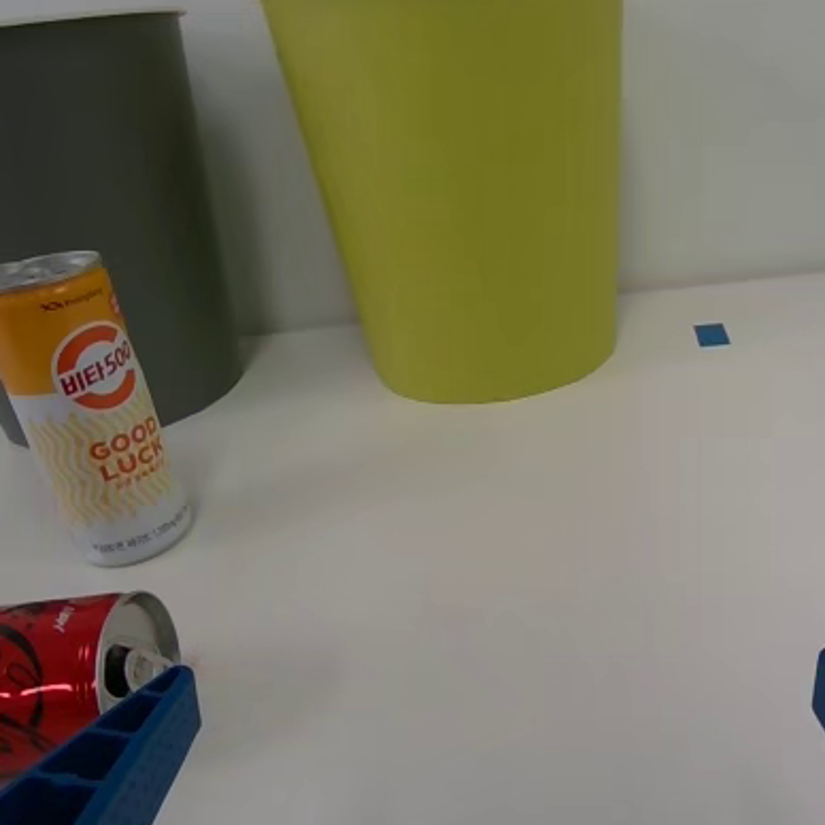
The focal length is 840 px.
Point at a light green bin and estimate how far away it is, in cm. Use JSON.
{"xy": [466, 156], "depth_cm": 41.7}
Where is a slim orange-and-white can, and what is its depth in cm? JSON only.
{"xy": [69, 364], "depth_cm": 33.6}
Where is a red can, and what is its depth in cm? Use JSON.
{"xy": [54, 672], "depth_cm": 24.9}
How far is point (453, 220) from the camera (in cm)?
43.4
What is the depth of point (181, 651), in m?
0.320
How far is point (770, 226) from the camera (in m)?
0.615
